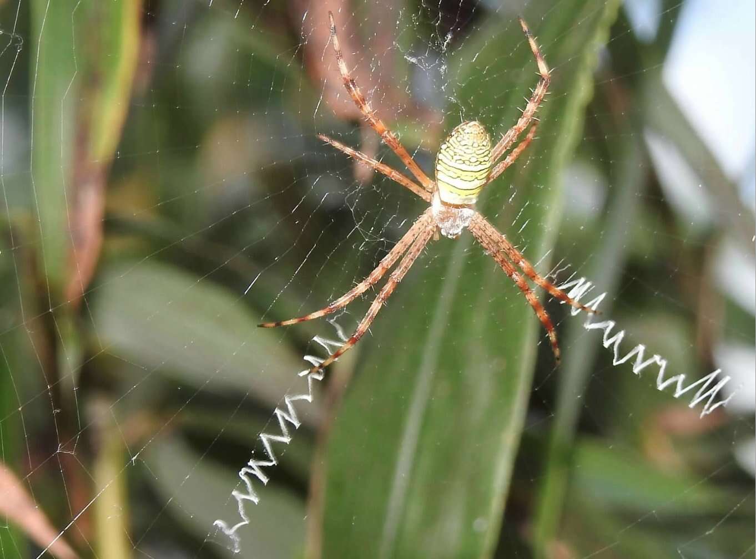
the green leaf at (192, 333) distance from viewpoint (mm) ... 87
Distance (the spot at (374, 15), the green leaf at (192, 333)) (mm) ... 46
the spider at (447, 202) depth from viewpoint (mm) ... 100
